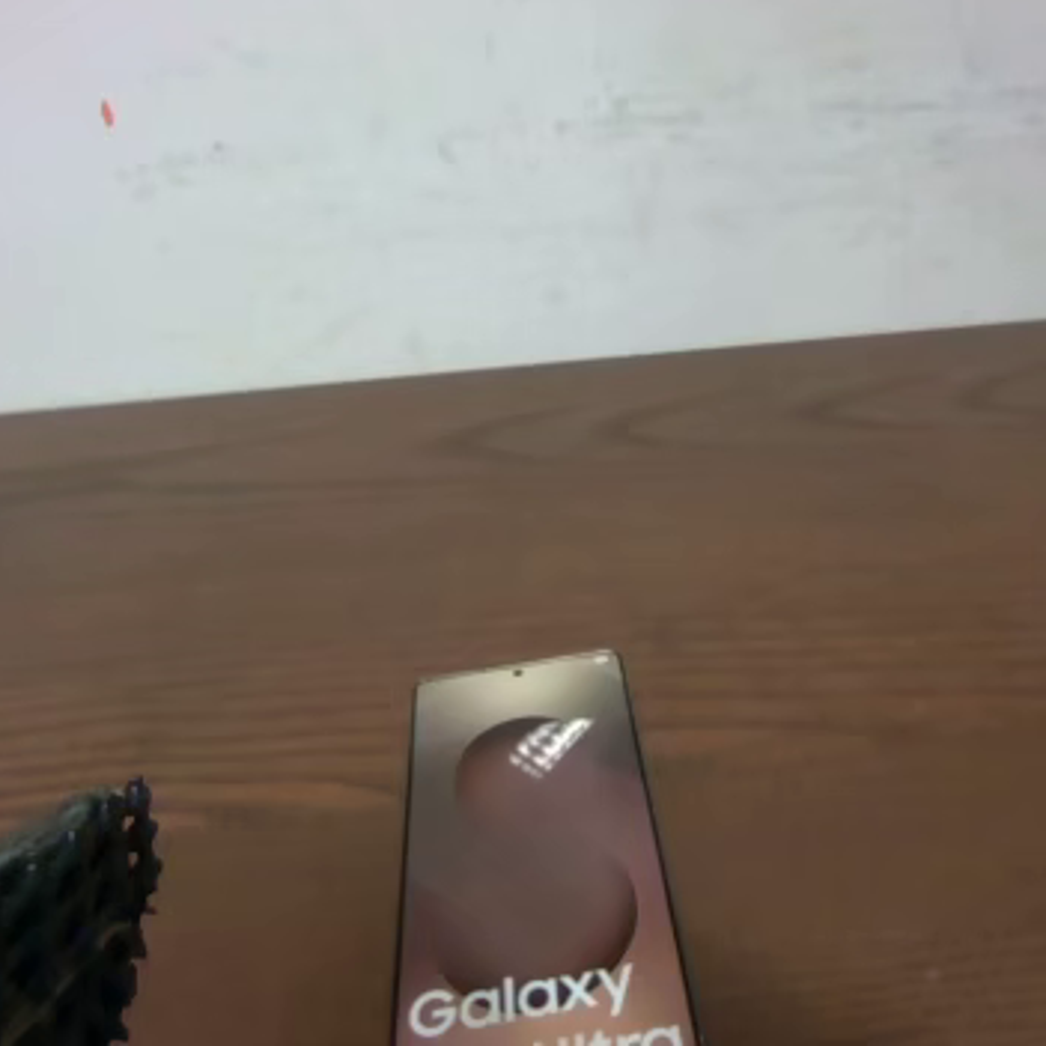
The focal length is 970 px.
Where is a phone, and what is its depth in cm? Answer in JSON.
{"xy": [540, 946], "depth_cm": 26.4}
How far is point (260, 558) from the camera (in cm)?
44.3
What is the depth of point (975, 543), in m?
0.426
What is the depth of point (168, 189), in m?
0.535
